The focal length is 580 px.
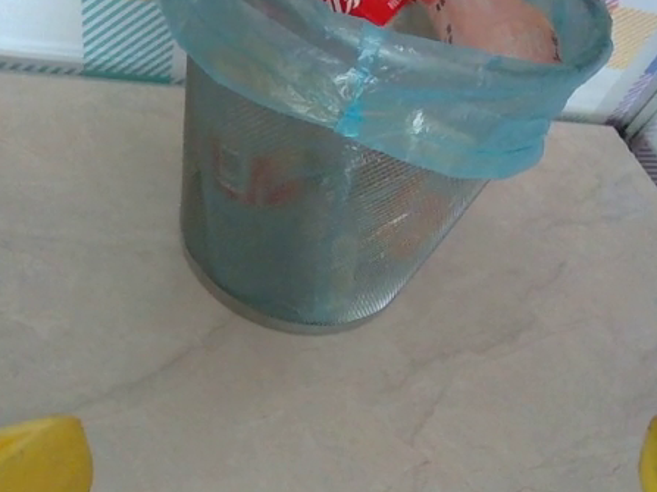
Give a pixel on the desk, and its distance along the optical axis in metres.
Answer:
(487, 362), 0.509 metres

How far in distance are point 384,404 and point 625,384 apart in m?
0.253

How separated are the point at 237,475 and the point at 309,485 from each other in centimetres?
5.0

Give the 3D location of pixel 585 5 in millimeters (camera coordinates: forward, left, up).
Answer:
(356, -165, 155)

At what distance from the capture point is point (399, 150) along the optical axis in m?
0.277

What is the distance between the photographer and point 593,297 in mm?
599

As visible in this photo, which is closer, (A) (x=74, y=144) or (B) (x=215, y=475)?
(B) (x=215, y=475)

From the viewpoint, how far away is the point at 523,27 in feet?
1.011

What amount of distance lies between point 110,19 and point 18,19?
0.271ft

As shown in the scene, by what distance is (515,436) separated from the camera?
1.539ft

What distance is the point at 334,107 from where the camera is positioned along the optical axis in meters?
0.258

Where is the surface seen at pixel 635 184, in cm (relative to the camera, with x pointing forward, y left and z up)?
(76.4, -42.2, 8.5)

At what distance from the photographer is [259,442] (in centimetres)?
41.2

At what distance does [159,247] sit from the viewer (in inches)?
19.26

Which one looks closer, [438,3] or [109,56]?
[438,3]

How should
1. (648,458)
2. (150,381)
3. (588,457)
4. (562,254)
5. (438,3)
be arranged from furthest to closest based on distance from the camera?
(562,254) → (588,457) → (150,381) → (438,3) → (648,458)

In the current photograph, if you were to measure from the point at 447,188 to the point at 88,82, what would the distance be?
417 millimetres

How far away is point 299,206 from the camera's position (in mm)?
355
